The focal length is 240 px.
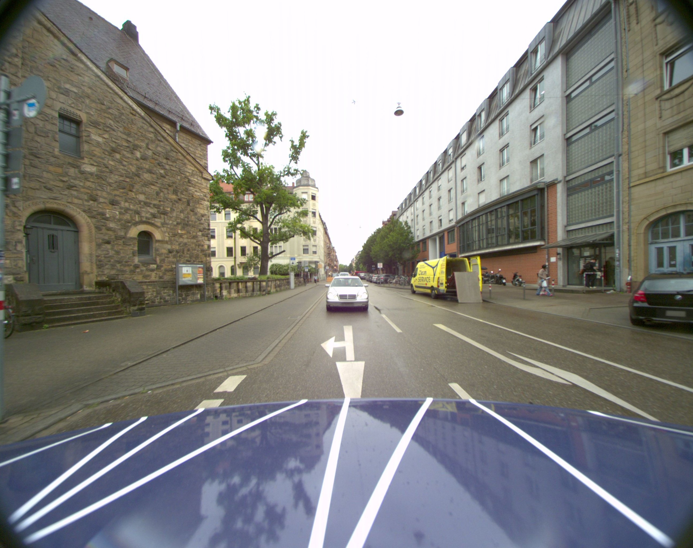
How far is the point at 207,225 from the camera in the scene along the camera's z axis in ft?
43.2

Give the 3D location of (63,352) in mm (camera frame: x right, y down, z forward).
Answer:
(-6019, 1591, 5146)

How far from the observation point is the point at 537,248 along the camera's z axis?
59.5 ft

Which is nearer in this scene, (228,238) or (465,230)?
(465,230)

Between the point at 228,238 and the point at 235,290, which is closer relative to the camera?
the point at 235,290

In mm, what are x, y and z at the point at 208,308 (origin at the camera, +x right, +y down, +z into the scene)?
(-6337, 1465, 11098)

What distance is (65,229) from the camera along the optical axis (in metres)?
10.4

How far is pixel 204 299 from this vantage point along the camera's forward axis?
12635 millimetres

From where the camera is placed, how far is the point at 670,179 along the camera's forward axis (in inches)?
421

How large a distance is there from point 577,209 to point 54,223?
27.3 m

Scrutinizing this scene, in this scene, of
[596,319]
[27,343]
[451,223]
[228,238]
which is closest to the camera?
[27,343]

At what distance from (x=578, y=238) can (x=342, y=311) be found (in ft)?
52.0

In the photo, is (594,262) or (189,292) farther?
(594,262)

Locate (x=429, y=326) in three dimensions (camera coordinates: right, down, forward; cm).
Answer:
(254, 154, 761)

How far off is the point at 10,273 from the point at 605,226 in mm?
25088

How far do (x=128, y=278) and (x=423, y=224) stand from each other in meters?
41.5

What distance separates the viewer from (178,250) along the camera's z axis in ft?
38.7

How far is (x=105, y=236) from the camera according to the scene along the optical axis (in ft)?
30.6

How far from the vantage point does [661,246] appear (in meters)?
11.3

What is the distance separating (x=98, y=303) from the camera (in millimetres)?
8236

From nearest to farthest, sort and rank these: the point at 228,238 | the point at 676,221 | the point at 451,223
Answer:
the point at 676,221 < the point at 451,223 < the point at 228,238

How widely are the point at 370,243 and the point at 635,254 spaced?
56.1m

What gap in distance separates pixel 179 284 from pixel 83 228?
3775 mm
